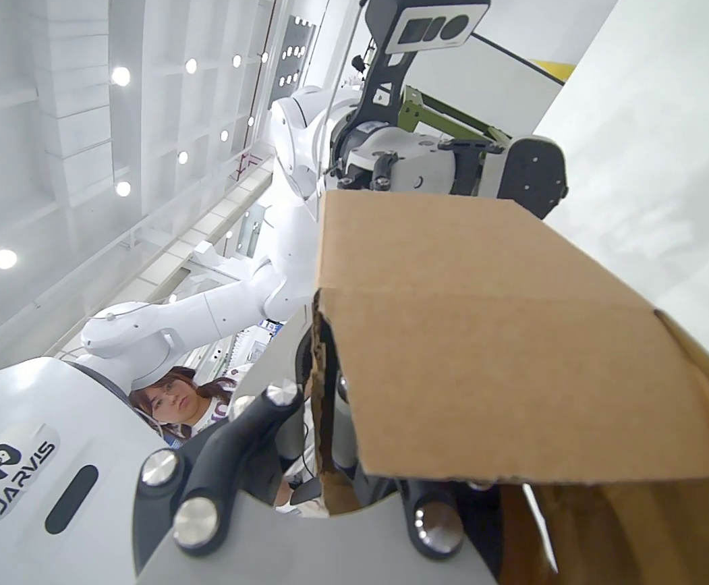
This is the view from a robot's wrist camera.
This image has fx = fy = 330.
the point at (505,331) depth (inches) = 2.9
the point at (68,303) to the point at (388,174) straight line (inches) = 218.9
closest to lens, the point at (246,107) or the point at (89,264) = point at (89,264)
the point at (300,175) depth (from camera) (inches) = 13.3
nearest to cam (the point at (414,11)|the point at (68,303)) = point at (414,11)
the point at (388,174) z-depth (inches) = 8.4
direct distance the point at (300,175)–the point at (505,331) (inches) = 12.2
d(the point at (89,264), the point at (414,11)) (inches) = 215.1
